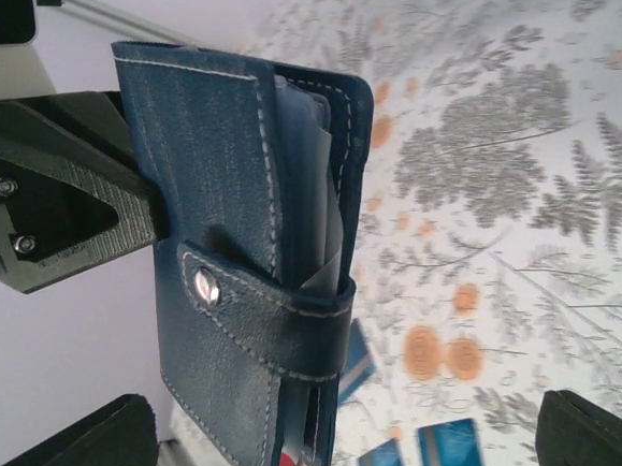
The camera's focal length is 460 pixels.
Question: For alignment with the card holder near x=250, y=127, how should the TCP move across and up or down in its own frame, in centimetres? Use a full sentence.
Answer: The sideways and vertical offset from the gripper's axis to the card holder near x=250, y=127 is 2.0 cm to the left and 5.5 cm up.

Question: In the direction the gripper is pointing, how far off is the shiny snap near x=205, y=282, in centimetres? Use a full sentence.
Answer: Counting only the direction the gripper points, the shiny snap near x=205, y=282 is ahead of the jaw tips by 2.6 cm.

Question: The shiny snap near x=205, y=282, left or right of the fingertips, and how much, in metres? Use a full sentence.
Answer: Seen from the wrist camera, the shiny snap near x=205, y=282 is offset from the fingertips by 0.036 m to the left.

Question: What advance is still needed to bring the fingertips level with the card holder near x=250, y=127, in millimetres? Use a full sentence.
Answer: The gripper's remaining advance to be level with the card holder near x=250, y=127 is 19 mm.

